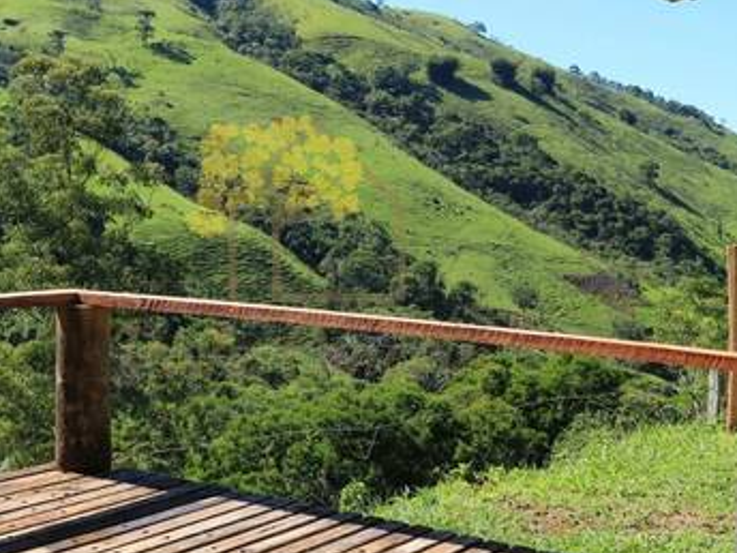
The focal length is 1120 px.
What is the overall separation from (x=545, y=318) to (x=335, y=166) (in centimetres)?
1559

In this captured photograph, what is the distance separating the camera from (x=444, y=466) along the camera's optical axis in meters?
13.9

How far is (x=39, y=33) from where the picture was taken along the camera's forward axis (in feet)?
237

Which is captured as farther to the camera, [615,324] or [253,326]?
[615,324]

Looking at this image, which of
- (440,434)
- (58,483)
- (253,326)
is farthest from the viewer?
(253,326)

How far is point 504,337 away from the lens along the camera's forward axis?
375 cm

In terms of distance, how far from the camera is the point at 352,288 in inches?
1901

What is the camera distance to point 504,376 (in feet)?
61.2

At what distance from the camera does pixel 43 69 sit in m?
27.2

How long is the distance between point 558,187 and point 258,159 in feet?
71.1

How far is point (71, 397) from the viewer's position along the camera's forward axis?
4.92 meters

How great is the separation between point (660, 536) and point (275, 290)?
136 ft

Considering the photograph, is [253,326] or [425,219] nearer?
[253,326]

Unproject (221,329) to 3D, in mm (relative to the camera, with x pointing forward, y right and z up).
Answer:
(28109, -3691, -1318)

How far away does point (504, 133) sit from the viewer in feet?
251

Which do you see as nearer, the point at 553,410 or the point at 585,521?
the point at 585,521

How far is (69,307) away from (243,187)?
49.7 meters

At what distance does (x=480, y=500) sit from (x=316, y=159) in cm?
5447

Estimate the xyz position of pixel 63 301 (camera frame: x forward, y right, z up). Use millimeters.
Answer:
(4833, -1329, -107)

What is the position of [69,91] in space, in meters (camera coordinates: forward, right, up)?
(27.03, -7.28, 4.52)

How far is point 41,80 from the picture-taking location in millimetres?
27542

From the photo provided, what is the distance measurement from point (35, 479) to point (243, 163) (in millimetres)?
52339

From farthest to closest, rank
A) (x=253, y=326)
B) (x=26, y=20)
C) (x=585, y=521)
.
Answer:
1. (x=26, y=20)
2. (x=253, y=326)
3. (x=585, y=521)
